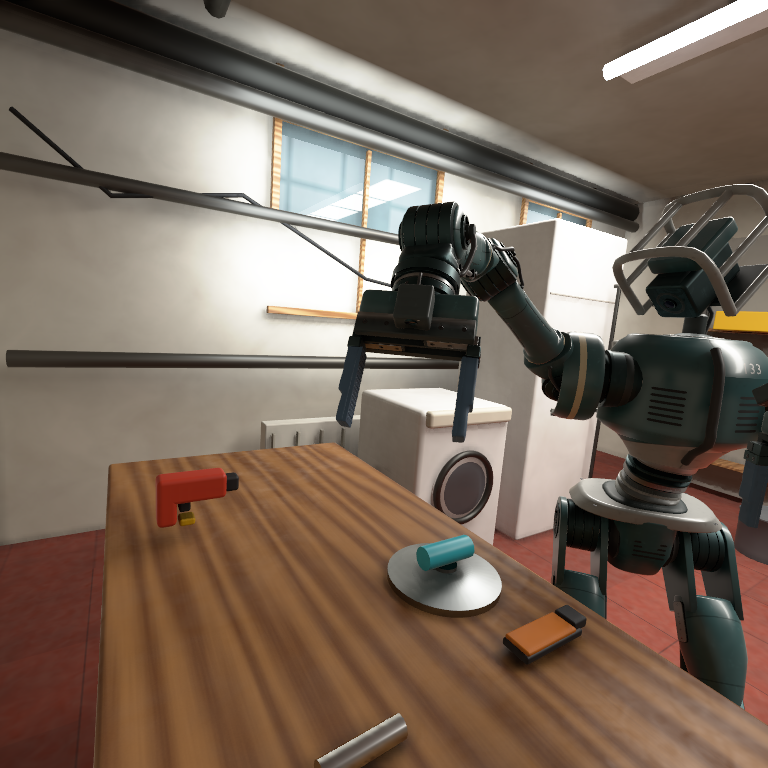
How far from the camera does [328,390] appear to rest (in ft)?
9.53

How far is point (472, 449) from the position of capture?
216.8cm

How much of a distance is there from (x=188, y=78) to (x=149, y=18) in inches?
10.41

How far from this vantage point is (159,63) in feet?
6.44

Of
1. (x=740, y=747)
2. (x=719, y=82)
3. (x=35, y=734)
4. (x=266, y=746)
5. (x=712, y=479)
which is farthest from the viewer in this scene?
(x=712, y=479)

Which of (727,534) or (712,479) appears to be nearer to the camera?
(727,534)

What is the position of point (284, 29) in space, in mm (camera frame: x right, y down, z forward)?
(-484, -1724, 2062)

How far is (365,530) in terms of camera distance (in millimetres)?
816

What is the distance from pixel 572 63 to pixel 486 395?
1.81 meters

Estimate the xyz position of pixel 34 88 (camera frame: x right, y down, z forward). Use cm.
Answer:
(-155.9, -131.8, 189.2)

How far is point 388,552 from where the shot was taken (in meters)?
0.74

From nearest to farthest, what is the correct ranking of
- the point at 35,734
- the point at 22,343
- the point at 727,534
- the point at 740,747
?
the point at 740,747 < the point at 727,534 < the point at 35,734 < the point at 22,343

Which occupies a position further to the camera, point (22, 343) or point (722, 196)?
point (22, 343)

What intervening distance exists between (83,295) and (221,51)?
4.564 feet

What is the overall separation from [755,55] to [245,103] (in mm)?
2475

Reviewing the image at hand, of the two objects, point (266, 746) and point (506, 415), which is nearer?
point (266, 746)

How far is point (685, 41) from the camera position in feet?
5.65

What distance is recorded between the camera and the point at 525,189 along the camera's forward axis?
3306 millimetres

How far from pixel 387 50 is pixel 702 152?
2432 millimetres

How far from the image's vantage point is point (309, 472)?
3.589ft

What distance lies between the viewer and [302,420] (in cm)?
259.6

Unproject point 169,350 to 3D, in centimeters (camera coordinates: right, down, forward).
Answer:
(-118.8, -18.6, 234.9)

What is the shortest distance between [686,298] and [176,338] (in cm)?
233.0
